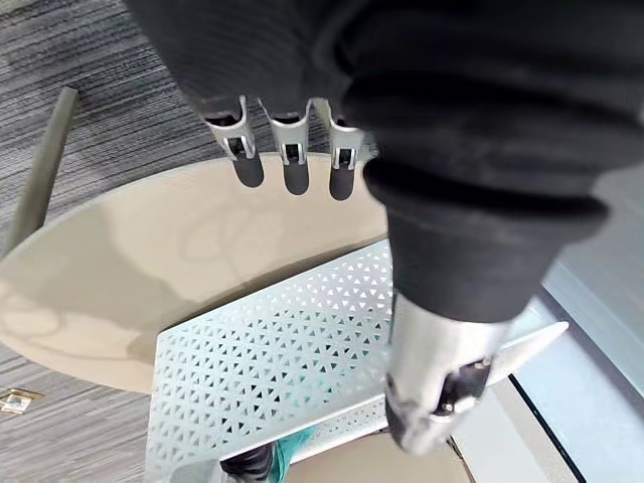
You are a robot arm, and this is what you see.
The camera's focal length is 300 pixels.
> For this image, determine the depth of the spot at pixel [328, 76].
approx. 0.059 meters
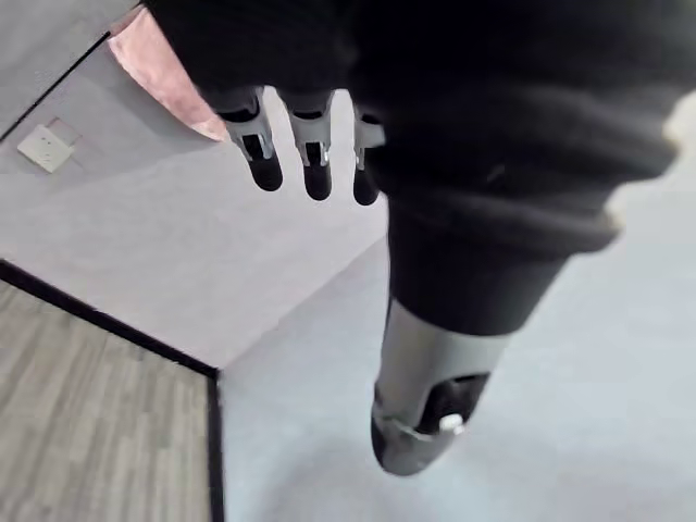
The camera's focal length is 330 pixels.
> For this image, determine the depth of the pale grey wall seen at [163, 249].
approx. 0.864 meters
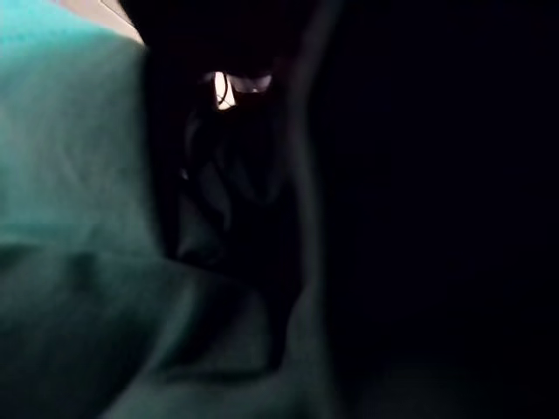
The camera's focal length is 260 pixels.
> For this image, determine the depth of the spot at pixel [210, 297].
approx. 0.074 meters
